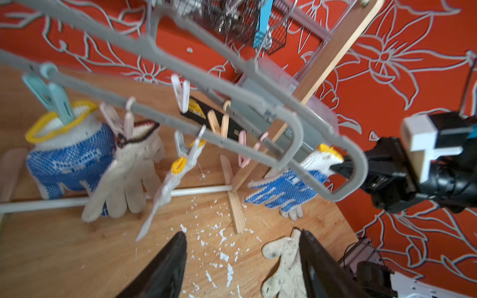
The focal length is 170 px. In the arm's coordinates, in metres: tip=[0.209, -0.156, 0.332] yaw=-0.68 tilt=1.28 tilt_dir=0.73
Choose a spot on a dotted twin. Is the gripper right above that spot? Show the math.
Dotted twin: at (69, 159)
Spot straight below the gripper: (157, 291)
Offset right in the image ≈ -0.172 m
Offset up in the image ≈ 0.113 m
Image right, in the arm's axes = (cos(yaw), sin(yaw)) = (cos(-0.68), sin(-0.68)) = (0.778, -0.629)
Image up, in the arm's axes = (-sin(yaw), cos(yaw)) = (0.629, 0.778)
Move = offset right × image right + offset up × image up = -0.172 × (0.778, -0.629) + 0.113 × (0.629, 0.778) = (-0.063, 0.196) m
Goal = tip + move = (0.209, -0.156) + (-0.063, 0.196) = (0.146, 0.040) m
Length of the move = √((-0.063)² + 0.196²) = 0.206 m
Lined up (within 0.02 m)? 0.206 ≥ 0.02, so no
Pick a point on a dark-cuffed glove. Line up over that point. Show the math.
Dark-cuffed glove: at (129, 167)
Spot straight below the gripper: (157, 291)
Offset right in the image ≈ -0.103 m
Offset up in the image ≈ 0.126 m
Image right, in the arm's axes = (cos(yaw), sin(yaw)) = (cos(-0.68), sin(-0.68)) = (0.778, -0.629)
Image up, in the arm's axes = (-sin(yaw), cos(yaw)) = (0.629, 0.778)
Move = offset right × image right + offset up × image up = -0.103 × (0.778, -0.629) + 0.126 × (0.629, 0.778) = (-0.001, 0.163) m
Goal = tip + move = (0.209, -0.156) + (-0.001, 0.163) = (0.208, 0.007) m
Length of the move = √((-0.001)² + 0.163²) = 0.163 m
Already lined up (within 0.02 m)? 0.163 ≥ 0.02, so no
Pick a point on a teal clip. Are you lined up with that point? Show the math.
Teal clip: at (55, 99)
Spot straight below the gripper: (157, 291)
Offset right in the image ≈ -0.181 m
Offset up in the image ≈ 0.129 m
Image right, in the arm's axes = (cos(yaw), sin(yaw)) = (cos(-0.68), sin(-0.68)) = (0.778, -0.629)
Image up, in the arm's axes = (-sin(yaw), cos(yaw)) = (0.629, 0.778)
Move = offset right × image right + offset up × image up = -0.181 × (0.778, -0.629) + 0.129 × (0.629, 0.778) = (-0.060, 0.214) m
Goal = tip + move = (0.209, -0.156) + (-0.060, 0.214) = (0.149, 0.058) m
Length of the move = √((-0.060)² + 0.214²) = 0.222 m
Lined up (within 0.02 m)? 0.222 ≥ 0.02, so no
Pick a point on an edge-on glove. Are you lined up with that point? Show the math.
Edge-on glove: at (169, 180)
Spot straight below the gripper: (157, 291)
Offset right in the image ≈ -0.043 m (measured in the arm's xy plane; from this camera angle, the point appears right of the landing spot)
Offset up in the image ≈ 0.109 m
Image right, in the arm's axes = (cos(yaw), sin(yaw)) = (cos(-0.68), sin(-0.68)) = (0.778, -0.629)
Image up, in the arm's axes = (-sin(yaw), cos(yaw)) = (0.629, 0.778)
Move = offset right × image right + offset up × image up = -0.043 × (0.778, -0.629) + 0.109 × (0.629, 0.778) = (0.035, 0.112) m
Goal = tip + move = (0.209, -0.156) + (0.035, 0.112) = (0.244, -0.044) m
Length of the move = √(0.035² + 0.112²) = 0.117 m
Lined up (within 0.02 m)? 0.117 ≥ 0.02, so no
